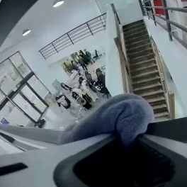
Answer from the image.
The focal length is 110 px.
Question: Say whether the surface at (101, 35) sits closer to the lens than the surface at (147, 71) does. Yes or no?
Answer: no

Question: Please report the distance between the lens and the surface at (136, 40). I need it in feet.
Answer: Estimated at 14.4 ft.

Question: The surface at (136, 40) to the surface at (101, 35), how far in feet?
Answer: approx 8.0 ft

